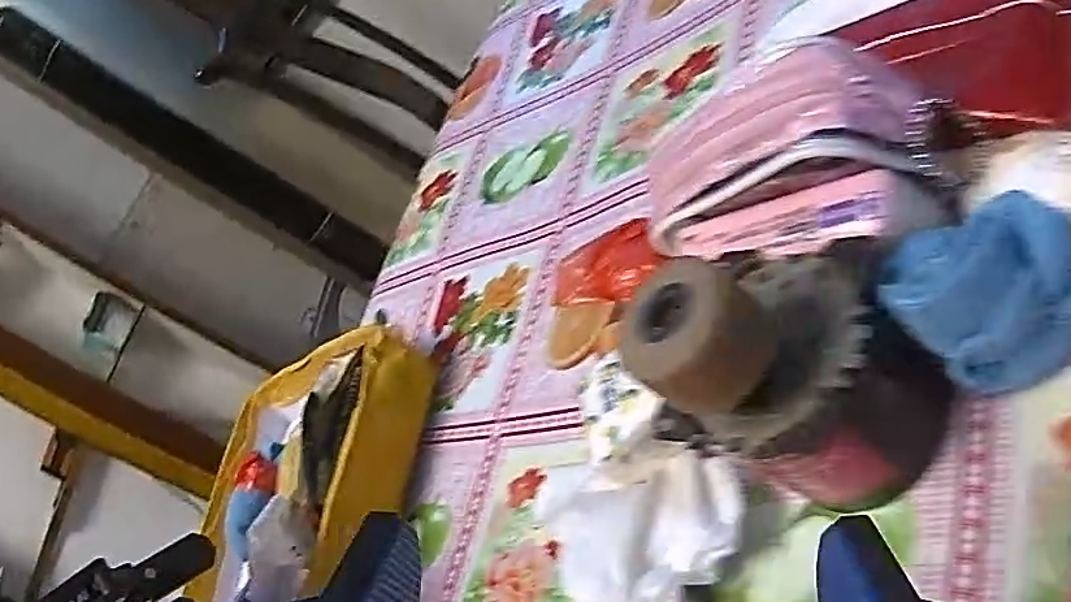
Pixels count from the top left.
how wide the brown roll is?
A: 2 cm
B: 4 cm
B
If I drew a straight line from the brown roll at x=701, y=341 to the blue knitted cloth at x=1004, y=294, how long would it be?
A: 70 cm
B: 16 cm
C: 7 cm
D: 33 cm
C
Along the viewing direction, how far away is the brown roll?
A: 35 cm
B: 17 cm
C: 71 cm
B
